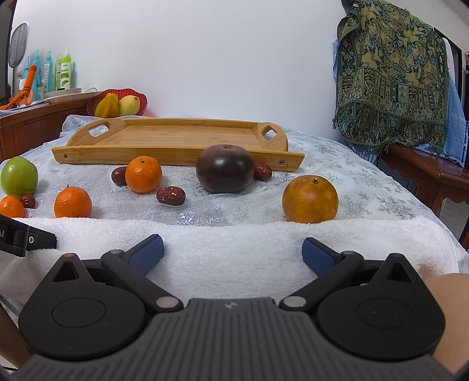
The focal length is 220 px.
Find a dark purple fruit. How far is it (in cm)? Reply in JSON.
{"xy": [223, 167], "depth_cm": 21.8}
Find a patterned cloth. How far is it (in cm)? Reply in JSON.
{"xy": [391, 62], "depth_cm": 55.8}
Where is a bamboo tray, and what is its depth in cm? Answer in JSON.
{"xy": [165, 132], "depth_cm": 42.1}
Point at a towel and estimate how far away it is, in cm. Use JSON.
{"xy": [238, 261], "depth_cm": 13.7}
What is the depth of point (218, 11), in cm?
61.8
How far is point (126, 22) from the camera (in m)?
0.623
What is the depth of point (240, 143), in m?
0.370
